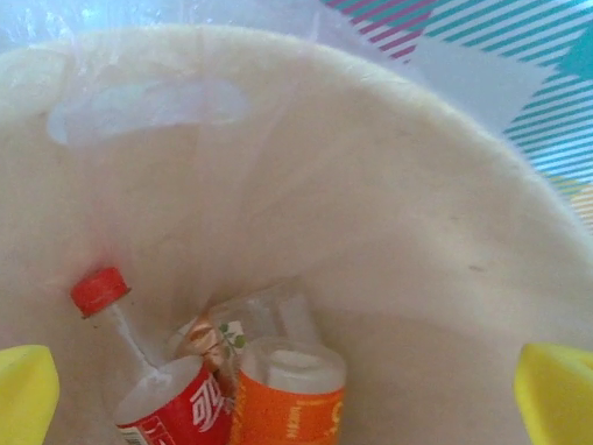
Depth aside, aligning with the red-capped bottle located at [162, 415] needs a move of 67mm to the left and 151mm down.
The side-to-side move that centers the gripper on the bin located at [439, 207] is 66mm to the right.
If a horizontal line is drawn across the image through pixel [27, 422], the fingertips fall above it.
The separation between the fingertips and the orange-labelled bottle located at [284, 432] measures 152mm.
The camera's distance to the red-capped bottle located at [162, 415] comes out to 256mm.
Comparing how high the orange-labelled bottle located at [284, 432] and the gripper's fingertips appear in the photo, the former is lower.
